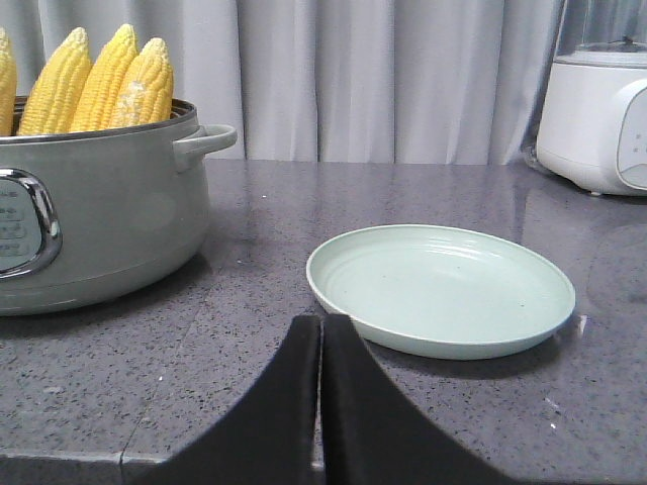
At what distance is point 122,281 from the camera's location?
1.210 ft

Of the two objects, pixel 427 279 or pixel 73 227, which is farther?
pixel 427 279

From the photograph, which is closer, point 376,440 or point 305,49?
point 376,440

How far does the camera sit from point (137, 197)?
1.178 ft

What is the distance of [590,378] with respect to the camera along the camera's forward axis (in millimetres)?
318

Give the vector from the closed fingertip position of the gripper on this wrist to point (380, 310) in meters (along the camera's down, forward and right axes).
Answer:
(0.032, 0.257, 0.044)

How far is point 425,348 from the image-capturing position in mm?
307

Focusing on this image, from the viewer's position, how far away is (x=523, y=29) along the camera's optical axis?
77.4cm

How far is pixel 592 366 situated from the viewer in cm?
32.9

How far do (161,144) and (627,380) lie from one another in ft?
1.15

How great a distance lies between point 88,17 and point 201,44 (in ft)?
0.61

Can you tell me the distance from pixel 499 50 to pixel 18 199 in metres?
0.70

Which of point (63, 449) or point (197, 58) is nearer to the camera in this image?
point (63, 449)

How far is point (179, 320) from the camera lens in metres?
0.37

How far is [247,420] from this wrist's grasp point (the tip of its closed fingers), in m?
0.05

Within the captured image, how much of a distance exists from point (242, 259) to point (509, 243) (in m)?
0.24

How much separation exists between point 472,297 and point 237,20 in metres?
0.58

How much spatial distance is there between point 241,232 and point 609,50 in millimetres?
545

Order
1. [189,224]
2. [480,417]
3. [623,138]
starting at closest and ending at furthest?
[480,417] < [189,224] < [623,138]

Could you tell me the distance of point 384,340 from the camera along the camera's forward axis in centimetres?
31.9

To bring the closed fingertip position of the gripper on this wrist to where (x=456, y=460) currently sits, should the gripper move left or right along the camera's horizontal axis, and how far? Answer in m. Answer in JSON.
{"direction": "right", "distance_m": 0.017}

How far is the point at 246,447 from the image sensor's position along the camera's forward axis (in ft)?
0.22

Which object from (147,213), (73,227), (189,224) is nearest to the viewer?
(73,227)

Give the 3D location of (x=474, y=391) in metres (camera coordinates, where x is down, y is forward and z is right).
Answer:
(0.098, 0.303, 0.091)

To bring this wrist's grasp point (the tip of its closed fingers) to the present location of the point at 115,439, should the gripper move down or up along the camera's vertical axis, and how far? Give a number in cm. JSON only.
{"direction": "down", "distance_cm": 8.1}

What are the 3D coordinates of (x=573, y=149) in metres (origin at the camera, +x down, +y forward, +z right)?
(-0.105, 0.674, 0.334)

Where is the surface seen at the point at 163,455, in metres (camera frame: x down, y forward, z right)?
(0.115, 0.257, -0.080)
